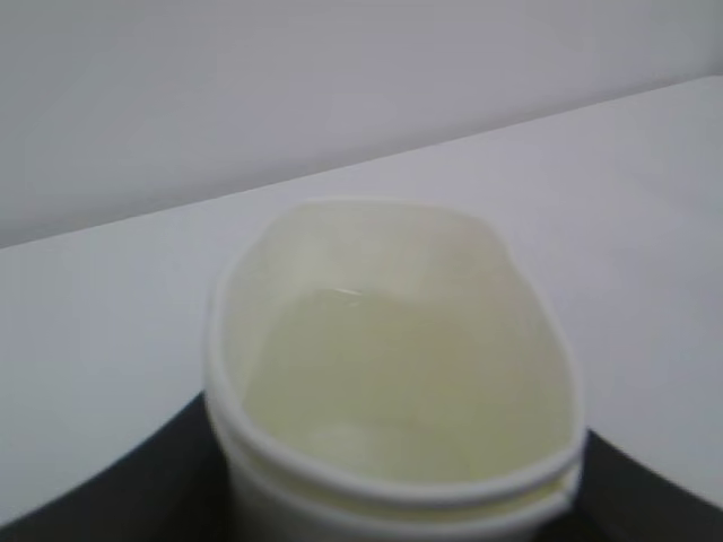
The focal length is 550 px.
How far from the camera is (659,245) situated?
34.2 centimetres

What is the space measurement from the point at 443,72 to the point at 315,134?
0.399 feet

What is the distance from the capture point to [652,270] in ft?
1.05

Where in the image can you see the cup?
(395, 374)

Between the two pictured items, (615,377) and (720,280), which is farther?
(720,280)

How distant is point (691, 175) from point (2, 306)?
465 millimetres

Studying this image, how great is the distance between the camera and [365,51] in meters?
0.41

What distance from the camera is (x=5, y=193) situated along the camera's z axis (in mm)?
336

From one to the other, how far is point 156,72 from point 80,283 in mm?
136

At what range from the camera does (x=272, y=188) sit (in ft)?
1.32

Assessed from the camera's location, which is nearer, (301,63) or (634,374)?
(634,374)

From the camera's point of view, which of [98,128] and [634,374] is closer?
[634,374]

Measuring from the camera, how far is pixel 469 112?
497mm

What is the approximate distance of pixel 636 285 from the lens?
0.31 m

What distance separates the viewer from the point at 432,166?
1.426 feet

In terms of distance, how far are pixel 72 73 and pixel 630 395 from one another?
333 mm

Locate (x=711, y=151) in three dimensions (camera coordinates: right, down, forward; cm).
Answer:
(29.2, -8.4, 46.9)

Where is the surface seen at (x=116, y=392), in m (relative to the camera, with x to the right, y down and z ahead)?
(-0.104, 0.059, 0.238)
